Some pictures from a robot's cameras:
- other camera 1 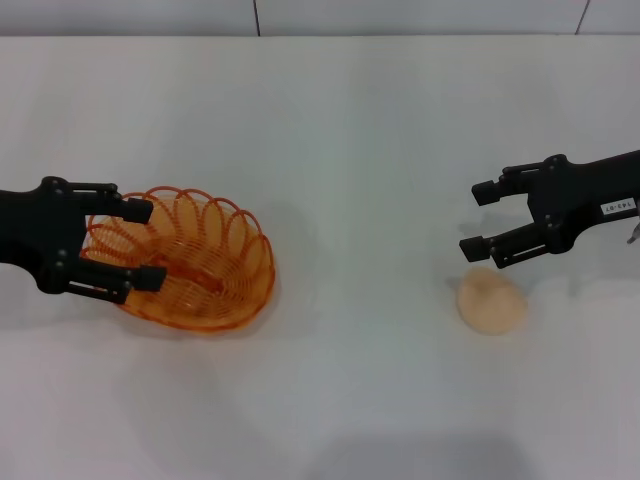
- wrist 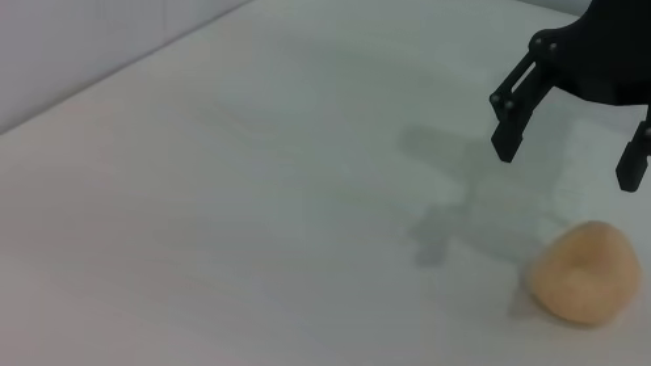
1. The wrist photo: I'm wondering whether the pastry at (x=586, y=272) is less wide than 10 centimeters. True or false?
True.
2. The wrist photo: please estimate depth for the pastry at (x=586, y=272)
Approx. 47.0 centimeters.
